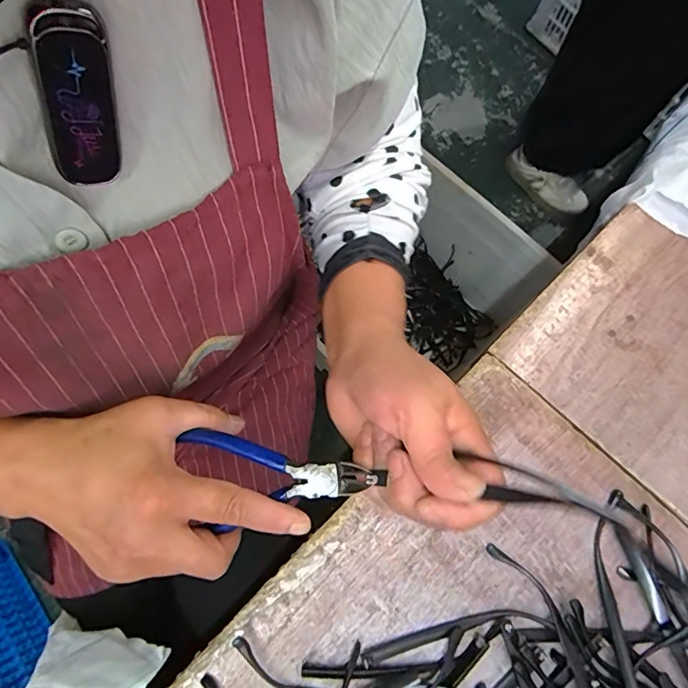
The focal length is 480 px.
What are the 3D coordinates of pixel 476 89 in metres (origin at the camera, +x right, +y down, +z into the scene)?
(0.394, -0.758, 1.442)

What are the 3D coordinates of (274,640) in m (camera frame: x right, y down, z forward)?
(-0.046, 0.196, 0.315)

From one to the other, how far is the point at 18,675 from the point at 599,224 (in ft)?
3.68

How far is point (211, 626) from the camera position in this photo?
408 millimetres

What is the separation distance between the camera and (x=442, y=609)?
325 mm

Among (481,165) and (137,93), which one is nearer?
(137,93)

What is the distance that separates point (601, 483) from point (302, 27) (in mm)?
349

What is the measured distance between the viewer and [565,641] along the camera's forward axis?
0.31 meters

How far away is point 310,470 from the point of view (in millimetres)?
253

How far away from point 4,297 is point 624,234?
0.46 metres

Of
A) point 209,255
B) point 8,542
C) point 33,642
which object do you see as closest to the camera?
point 209,255

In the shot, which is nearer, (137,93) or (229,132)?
(137,93)

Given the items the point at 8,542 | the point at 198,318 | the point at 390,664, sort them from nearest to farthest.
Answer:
the point at 198,318
the point at 390,664
the point at 8,542

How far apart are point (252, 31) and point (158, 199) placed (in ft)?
0.27

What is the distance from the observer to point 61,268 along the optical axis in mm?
206

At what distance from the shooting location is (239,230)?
0.813 ft

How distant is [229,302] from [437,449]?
0.15m

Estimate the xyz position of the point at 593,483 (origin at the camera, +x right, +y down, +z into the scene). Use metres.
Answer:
(0.182, 0.102, 0.355)

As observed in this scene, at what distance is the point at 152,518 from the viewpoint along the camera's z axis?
0.738 ft

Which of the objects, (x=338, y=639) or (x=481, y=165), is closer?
(x=338, y=639)

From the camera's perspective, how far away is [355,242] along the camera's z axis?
304mm

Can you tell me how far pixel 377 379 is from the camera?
23.8 cm

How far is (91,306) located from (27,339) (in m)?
0.03
